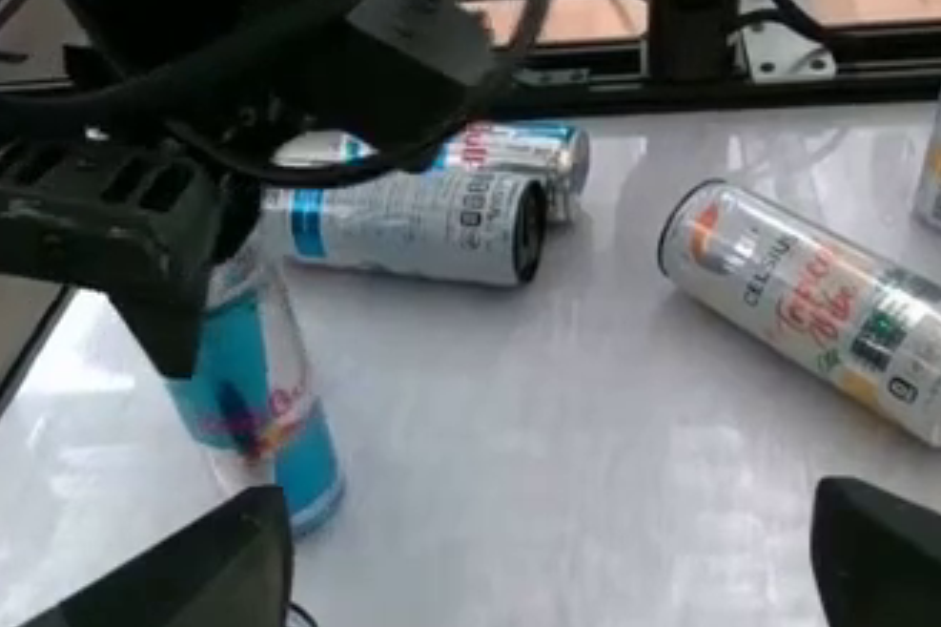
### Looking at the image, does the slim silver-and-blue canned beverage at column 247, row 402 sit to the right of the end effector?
No

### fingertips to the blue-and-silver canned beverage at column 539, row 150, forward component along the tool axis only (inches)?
Approx. 15.7 in.

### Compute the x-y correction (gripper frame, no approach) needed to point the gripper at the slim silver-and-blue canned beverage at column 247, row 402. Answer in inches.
3.5 in left, 2.9 in down.

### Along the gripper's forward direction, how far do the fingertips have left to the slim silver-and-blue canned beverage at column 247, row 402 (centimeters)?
21.9 cm forward.

